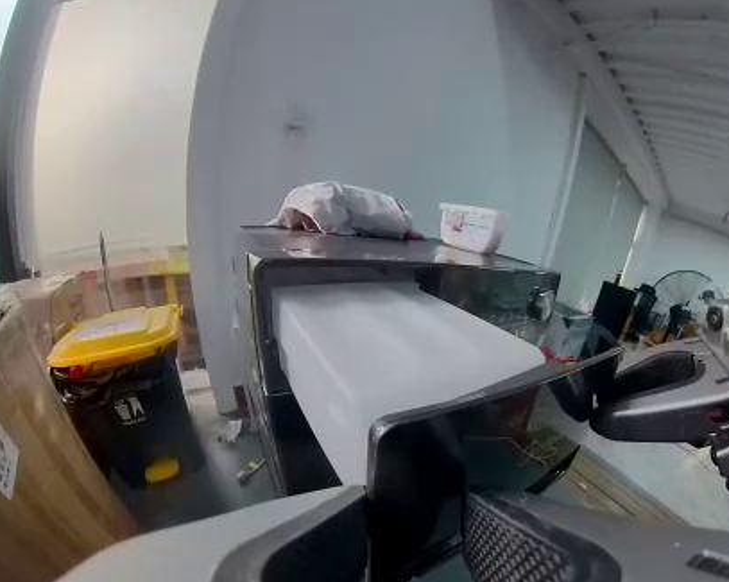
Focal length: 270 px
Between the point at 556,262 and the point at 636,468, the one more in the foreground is the point at 636,468.
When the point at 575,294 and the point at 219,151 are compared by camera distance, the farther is the point at 575,294.
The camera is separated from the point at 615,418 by 0.1 m.
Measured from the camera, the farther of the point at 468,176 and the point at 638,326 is the point at 638,326.
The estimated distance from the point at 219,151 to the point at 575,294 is 3.5 m.
